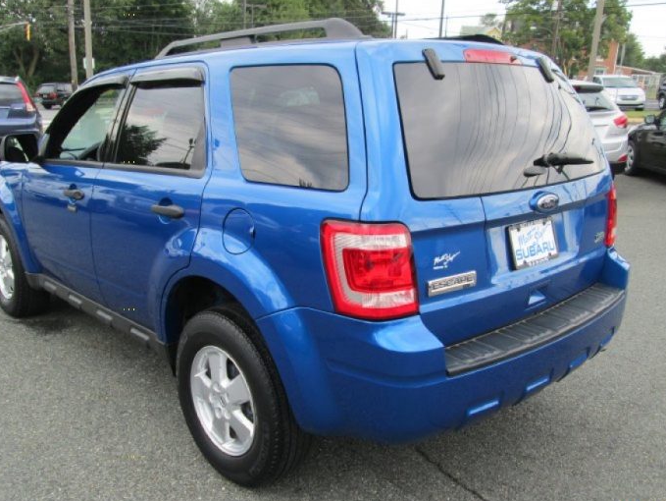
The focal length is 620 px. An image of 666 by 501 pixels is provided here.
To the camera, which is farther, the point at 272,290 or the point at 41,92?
the point at 41,92

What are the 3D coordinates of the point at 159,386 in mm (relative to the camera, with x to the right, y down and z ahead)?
(-1014, 794, 3571)

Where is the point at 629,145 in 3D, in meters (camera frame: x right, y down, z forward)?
(5.50, -1.94, 11.60)

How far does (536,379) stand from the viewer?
248 cm

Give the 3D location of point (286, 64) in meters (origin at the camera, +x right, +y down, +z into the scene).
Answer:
(-0.19, -0.75, 2.50)

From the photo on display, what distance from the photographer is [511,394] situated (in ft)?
7.86

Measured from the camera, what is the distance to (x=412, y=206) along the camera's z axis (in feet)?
7.06

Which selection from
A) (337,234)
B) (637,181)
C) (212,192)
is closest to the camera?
(337,234)

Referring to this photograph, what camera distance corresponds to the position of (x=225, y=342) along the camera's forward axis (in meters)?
2.51

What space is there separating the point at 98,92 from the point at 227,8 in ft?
235

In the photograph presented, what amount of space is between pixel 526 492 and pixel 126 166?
8.11 ft

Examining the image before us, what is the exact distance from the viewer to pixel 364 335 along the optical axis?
6.92ft

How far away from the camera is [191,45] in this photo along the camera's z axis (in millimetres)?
3606

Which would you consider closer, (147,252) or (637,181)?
(147,252)

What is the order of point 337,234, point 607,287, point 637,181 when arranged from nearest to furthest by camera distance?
1. point 337,234
2. point 607,287
3. point 637,181

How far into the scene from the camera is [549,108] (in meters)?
2.81

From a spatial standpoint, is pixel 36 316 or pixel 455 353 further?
pixel 36 316

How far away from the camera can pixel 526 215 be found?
2512 mm

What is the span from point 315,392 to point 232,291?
0.52m

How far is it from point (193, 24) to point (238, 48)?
6474 cm

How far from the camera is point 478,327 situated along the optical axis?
7.85 feet

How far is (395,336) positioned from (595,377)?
221 cm

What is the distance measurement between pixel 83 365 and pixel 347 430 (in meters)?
2.21
